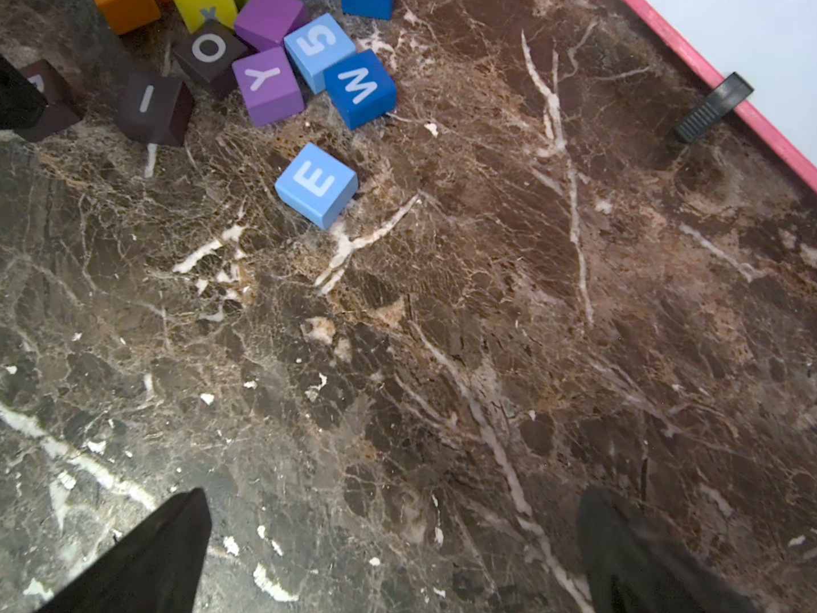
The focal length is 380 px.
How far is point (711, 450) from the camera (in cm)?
17.6
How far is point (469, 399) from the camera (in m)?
0.181
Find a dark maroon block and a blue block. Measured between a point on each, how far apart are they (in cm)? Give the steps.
Dark maroon block: pixel (158, 101), depth: about 20.1 cm
Blue block: pixel (318, 182), depth: about 19.1 cm
Offset in the image plane: about 9.6 cm
Depth offset = 20.1 - 19.1 = 1.0 cm
Straight-line distance = sqrt(offset in the image plane^2 + depth offset^2) = sqrt(9.6^2 + 1.0^2) = 9.7 cm
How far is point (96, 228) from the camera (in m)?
0.200
